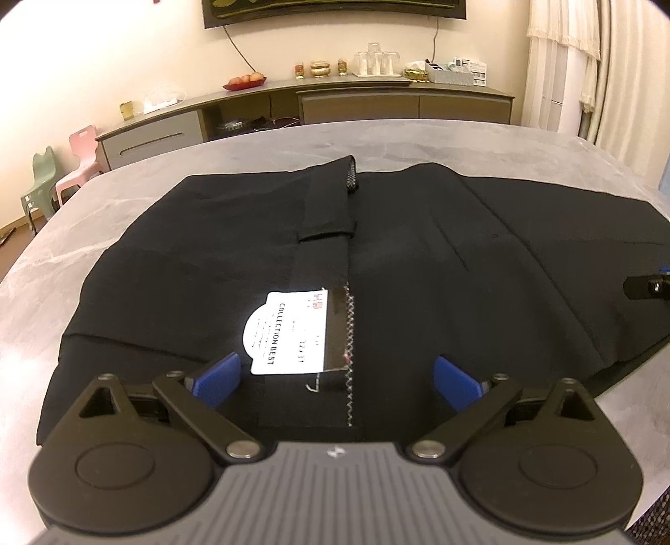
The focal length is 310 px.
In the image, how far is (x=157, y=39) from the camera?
1.176 meters

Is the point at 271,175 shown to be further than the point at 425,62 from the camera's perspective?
No

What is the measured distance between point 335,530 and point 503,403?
2.32 inches

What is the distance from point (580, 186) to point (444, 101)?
1.263m

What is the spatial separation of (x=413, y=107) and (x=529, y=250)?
1418 mm

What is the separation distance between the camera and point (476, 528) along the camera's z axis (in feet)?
0.128

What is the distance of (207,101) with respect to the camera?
4.169 feet

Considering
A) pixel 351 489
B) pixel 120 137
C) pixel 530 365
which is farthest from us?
pixel 120 137

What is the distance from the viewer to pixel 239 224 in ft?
0.872

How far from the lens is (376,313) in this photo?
0.191m

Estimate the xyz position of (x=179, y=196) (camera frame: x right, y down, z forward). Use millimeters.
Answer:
(-178, -97, 313)

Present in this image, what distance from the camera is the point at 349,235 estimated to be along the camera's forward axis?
23.6cm

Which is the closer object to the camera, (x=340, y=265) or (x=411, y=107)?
(x=340, y=265)

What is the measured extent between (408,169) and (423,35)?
172.0 centimetres

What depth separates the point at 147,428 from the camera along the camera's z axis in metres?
0.059

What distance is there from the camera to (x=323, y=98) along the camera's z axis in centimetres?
128.7

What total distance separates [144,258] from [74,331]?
0.251 ft

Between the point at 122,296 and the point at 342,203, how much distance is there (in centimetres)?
18.2

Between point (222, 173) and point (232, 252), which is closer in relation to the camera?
point (232, 252)

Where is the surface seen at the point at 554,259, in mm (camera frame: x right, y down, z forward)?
(183, -20, 224)

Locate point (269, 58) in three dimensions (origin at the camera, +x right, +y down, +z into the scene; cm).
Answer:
(-38.1, -124.8, 140.8)

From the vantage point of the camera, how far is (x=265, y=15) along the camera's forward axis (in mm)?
1172

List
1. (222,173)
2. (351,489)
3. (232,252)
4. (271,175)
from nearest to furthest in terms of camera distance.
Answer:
(351,489), (232,252), (271,175), (222,173)
